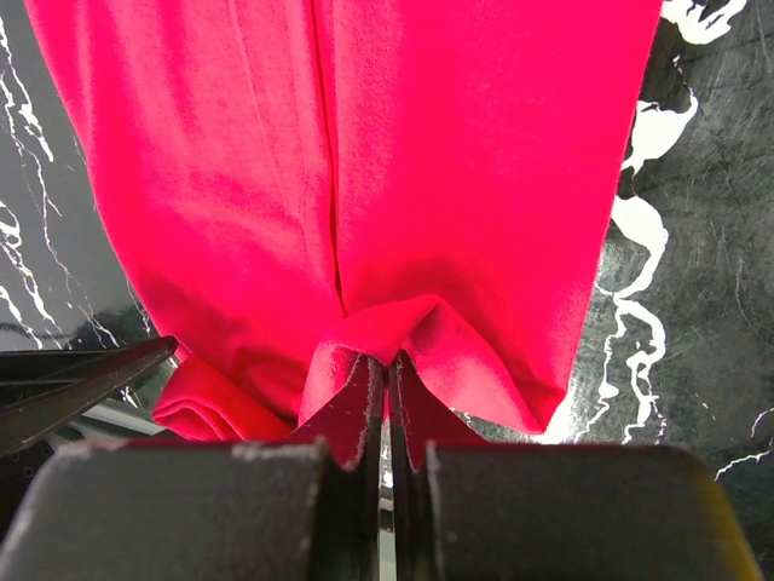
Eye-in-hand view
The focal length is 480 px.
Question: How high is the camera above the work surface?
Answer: Approximately 0.156 m.

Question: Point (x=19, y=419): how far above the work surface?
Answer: Approximately 0.092 m.

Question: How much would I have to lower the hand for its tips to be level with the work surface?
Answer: Approximately 0.049 m.

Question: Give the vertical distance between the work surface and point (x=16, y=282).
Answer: Approximately 0.000 m.

